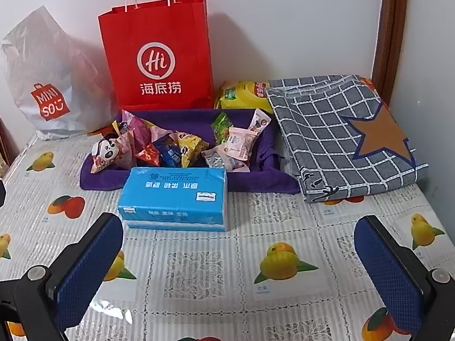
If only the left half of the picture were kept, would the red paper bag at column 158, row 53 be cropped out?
no
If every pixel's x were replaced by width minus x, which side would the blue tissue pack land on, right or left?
right
